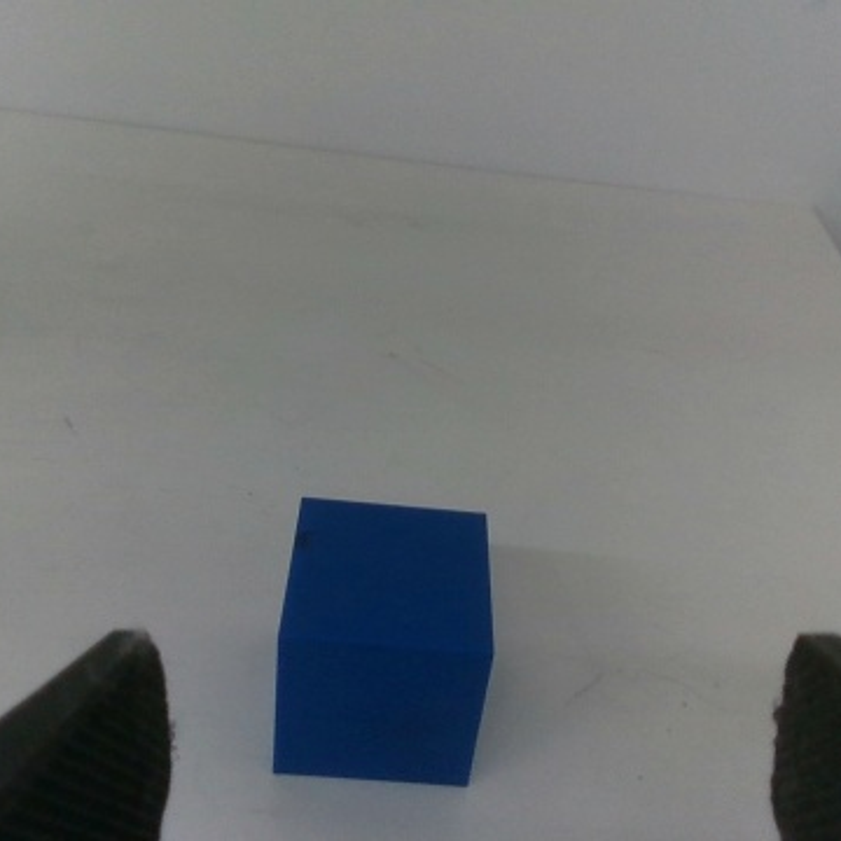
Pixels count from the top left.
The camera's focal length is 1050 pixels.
1. How long is the blue cube in reality (mm)? Tell me briefly.
About 69 millimetres.
2. Grasp planning: width of the blue cube (mm)? Tell me briefly.
The blue cube: about 48 millimetres.
